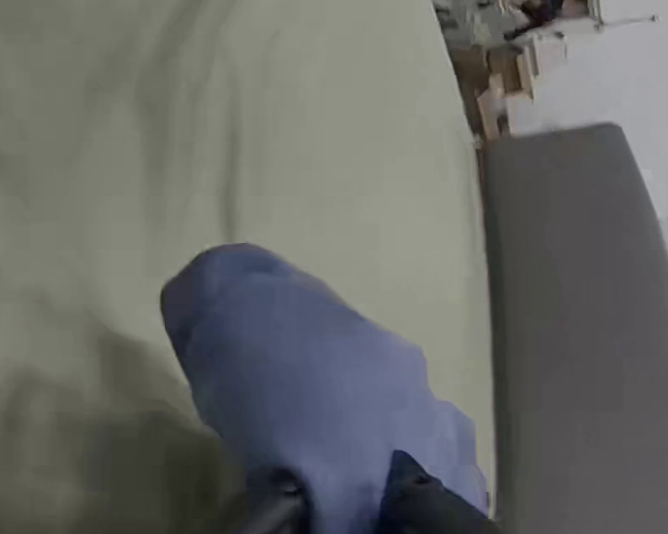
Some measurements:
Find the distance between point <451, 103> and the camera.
1.11 metres.
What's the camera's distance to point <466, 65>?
5.48 metres.
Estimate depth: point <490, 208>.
1.37 metres.
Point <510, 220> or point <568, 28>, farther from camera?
Point <568, 28>.
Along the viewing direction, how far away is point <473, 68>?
5.38 metres.
